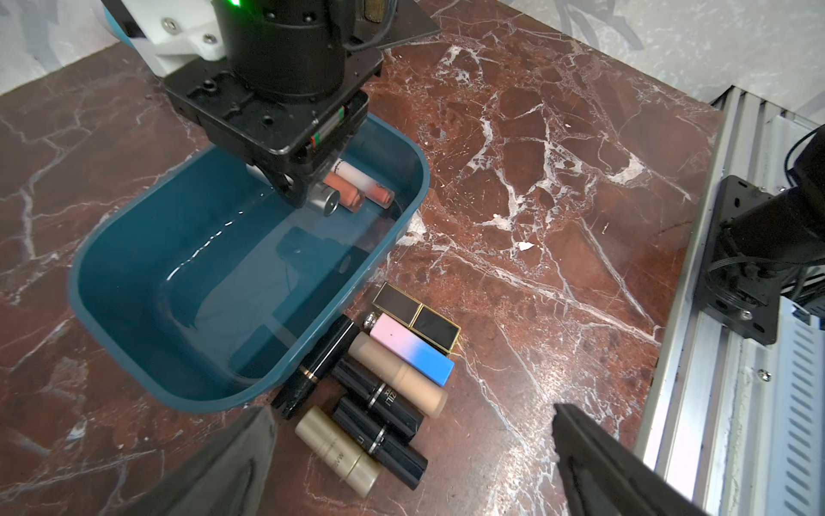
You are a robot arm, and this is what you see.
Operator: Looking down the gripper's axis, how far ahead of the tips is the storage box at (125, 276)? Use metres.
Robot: 0.126 metres
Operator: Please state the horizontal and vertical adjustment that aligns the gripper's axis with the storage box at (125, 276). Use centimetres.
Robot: Left by 21.6 centimetres; down by 2.3 centimetres
